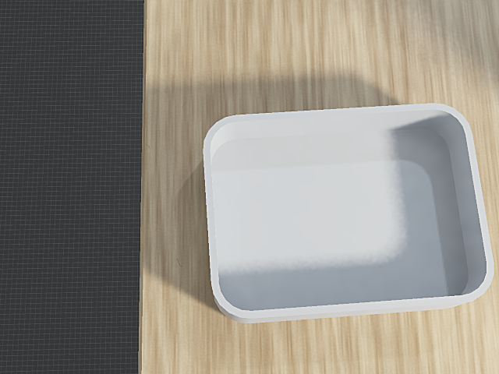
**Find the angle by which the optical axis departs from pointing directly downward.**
15°

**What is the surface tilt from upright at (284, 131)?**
0°

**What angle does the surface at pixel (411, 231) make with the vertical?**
90°

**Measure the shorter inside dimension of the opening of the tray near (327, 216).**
3.8 in

